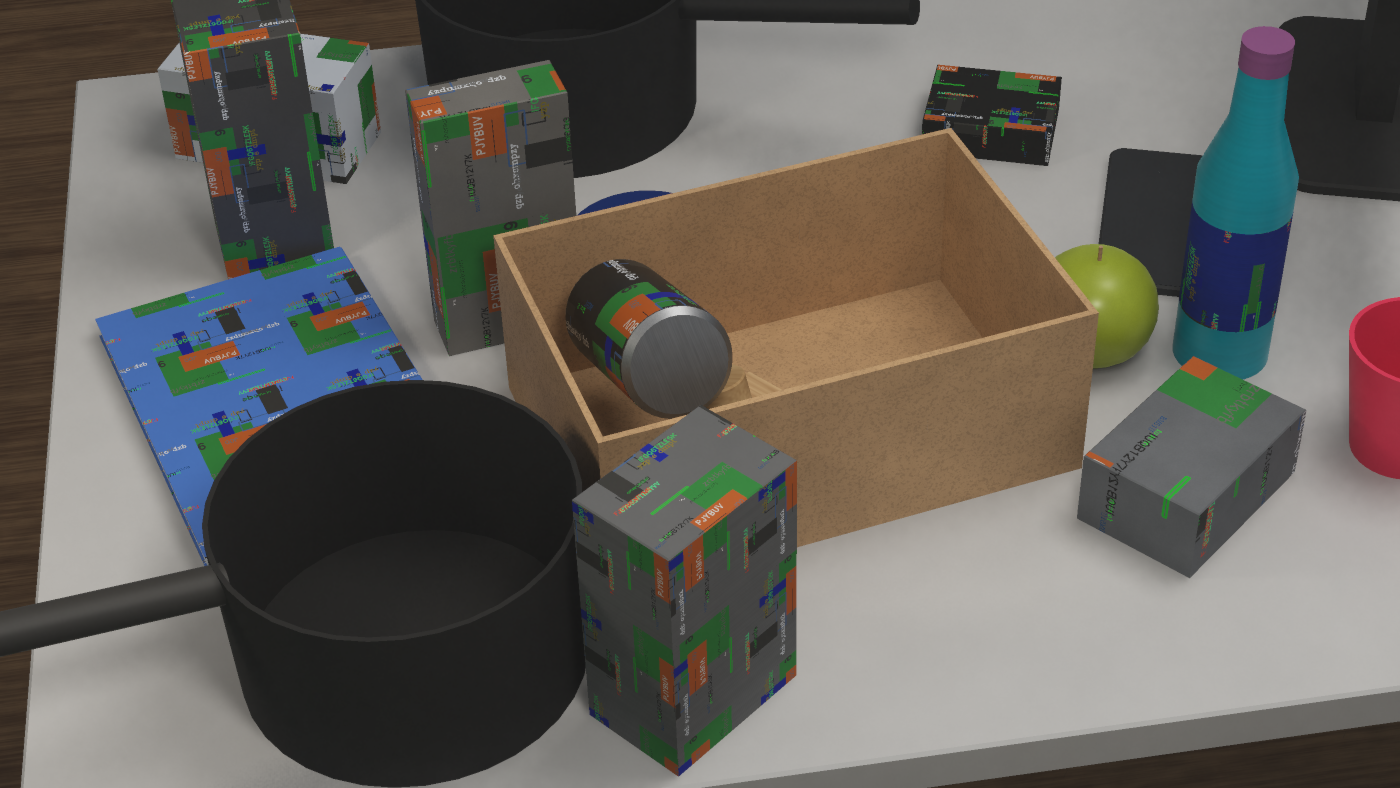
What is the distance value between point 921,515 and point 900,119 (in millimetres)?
413

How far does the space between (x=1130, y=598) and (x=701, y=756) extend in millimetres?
268

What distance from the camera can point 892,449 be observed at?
1350mm

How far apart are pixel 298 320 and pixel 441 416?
0.756ft

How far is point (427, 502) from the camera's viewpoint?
4.502 feet

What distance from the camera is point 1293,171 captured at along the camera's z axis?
139.2 cm

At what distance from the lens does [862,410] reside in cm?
132.2

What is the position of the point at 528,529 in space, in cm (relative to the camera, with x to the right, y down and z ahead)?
(-9.9, 7.8, 135.5)

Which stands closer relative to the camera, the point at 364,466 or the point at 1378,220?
the point at 364,466

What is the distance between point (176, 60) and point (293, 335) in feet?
0.85

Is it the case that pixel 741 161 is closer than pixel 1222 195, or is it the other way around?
pixel 1222 195

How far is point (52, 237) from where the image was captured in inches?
117.29

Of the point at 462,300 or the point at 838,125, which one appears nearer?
the point at 462,300

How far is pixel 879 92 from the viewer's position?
1731mm

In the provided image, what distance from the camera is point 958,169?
4.848 feet

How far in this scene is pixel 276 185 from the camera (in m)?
1.54

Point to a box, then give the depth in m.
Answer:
(486,185), 1.439 m

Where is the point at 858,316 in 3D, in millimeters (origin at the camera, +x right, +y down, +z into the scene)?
(103, -50, 1529)
